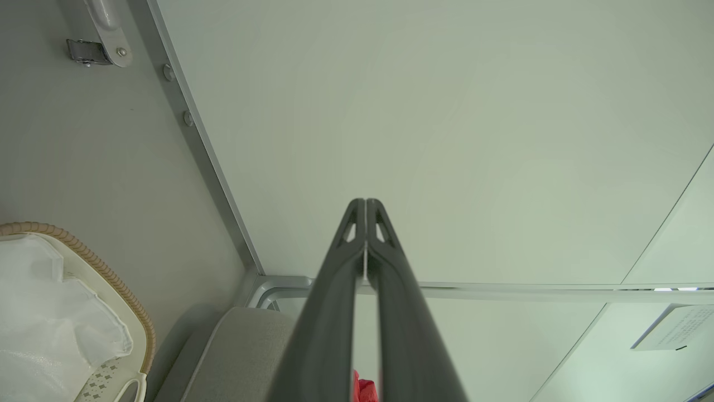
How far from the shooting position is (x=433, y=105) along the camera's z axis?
0.548 m

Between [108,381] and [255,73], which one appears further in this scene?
[255,73]

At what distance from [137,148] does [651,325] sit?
1552mm

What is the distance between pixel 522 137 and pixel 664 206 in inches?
15.50

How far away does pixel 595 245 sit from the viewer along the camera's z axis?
0.701 m

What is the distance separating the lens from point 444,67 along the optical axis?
0.505 metres

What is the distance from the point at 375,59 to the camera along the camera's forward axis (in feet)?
1.679

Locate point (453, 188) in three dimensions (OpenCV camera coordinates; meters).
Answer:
(0.229, -0.002, 0.658)

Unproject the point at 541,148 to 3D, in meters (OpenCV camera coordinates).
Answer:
(0.385, -0.086, 0.566)

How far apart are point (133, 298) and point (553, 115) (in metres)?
0.783

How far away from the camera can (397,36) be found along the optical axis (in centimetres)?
48.5

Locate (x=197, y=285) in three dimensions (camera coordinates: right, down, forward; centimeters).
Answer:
(-43.1, 25.6, 70.8)

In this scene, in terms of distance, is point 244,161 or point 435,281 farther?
point 435,281

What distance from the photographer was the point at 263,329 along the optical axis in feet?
2.003

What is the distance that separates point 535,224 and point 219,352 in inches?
31.58

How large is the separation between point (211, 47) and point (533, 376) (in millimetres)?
1652

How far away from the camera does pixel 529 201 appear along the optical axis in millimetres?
645

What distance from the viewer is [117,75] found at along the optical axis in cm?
49.5

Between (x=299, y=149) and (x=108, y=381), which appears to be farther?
(x=299, y=149)

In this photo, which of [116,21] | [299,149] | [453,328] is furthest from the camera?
[453,328]

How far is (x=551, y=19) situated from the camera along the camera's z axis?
17.16 inches

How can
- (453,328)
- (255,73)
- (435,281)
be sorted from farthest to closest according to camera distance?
1. (453,328)
2. (435,281)
3. (255,73)

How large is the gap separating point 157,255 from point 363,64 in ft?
1.981
